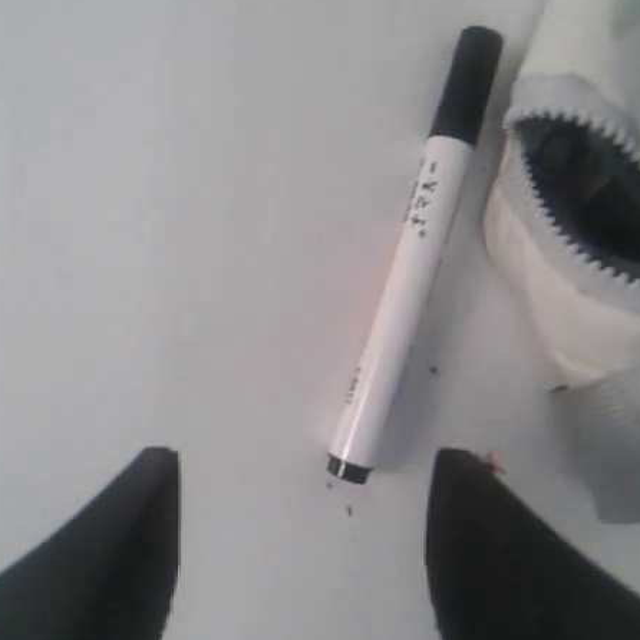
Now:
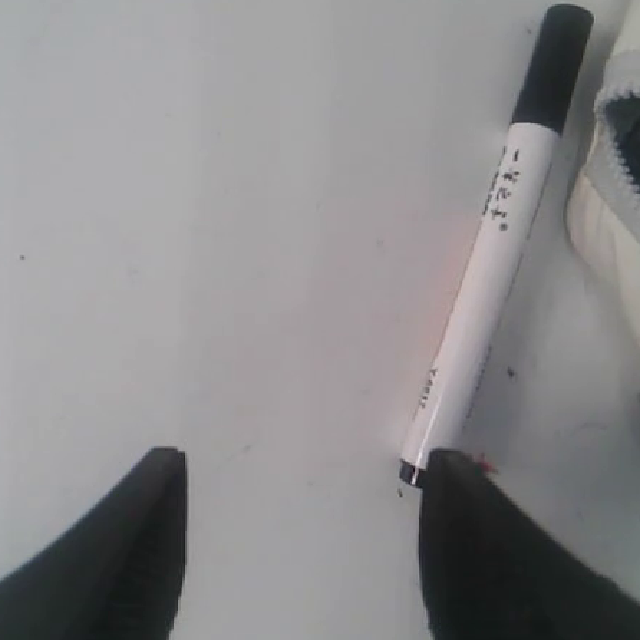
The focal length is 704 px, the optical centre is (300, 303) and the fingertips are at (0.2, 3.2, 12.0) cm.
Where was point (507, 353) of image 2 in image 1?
[428, 353]
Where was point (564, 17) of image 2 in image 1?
[477, 40]
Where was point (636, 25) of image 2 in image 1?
[541, 50]
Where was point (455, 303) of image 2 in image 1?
[379, 306]
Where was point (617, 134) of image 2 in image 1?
[526, 150]
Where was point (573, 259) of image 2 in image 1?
[488, 263]
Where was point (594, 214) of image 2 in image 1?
[506, 223]
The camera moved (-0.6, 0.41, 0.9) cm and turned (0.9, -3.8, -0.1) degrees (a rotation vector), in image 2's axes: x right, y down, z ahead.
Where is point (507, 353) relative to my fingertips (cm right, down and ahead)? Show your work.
Same point in image 1: (428, 353)
Lens distortion: small
With the camera's turn undone = (428, 353) rotated by (-0.9, 3.8, 0.1) degrees = (477, 365)
Shift in x = 477 − 507 = -30 px
Pixels from centre = 477 − 300 = 177 px
Depth = (focal length × move right − pixels from centre × move ahead) / shift = (704 × (-0.6) − 177 × 0.9) / (-30) = (-422.4 − 159.3) / (-30) = -581.7 / (-30) = 19.4 cm
Right of the camera = (x − centre x) × depth / focal length = (507 − 300) × 19.4 / 704 = 5.7 cm
Down from the camera = (y − centre y) × depth / focal length = (353 − 303) × 19.4 / 704 = 1.4 cm
Offset = (right, down, depth) − fingertips = (5.7, 1.4, 19.4) − (0.2, 3.2, 12.0) = (5.5, -1.8, 7.4) cm
Between the fingers? no
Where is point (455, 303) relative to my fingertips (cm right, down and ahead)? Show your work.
Same point in image 1: (379, 306)
Lens distortion: small
With the camera's turn undone = (379, 306) rotated by (-0.9, 3.8, 0.1) degrees = (427, 317)
Shift in x = 427 − 455 = -28 px
Pixels from centre = 427 − 300 = 127 px
Depth = (focal length × move right − pixels from centre × move ahead) / shift = (704 × (-0.6) − 127 × 0.9) / (-28) = (-422.4 − 114.3) / (-28) = -536.7 / (-28) = 19.2 cm
Right of the camera = (x − centre x) × depth / focal length = (455 − 300) × 19.2 / 704 = 4.2 cm
Down from the camera = (y − centre y) × depth / focal length = (303 − 303) × 19.2 / 704 = 0.0 cm
Offset = (right, down, depth) − fingertips = (4.2, 0.0, 19.2) − (0.2, 3.2, 12.0) = (4.0, -3.2, 7.2) cm
Between the fingers? no
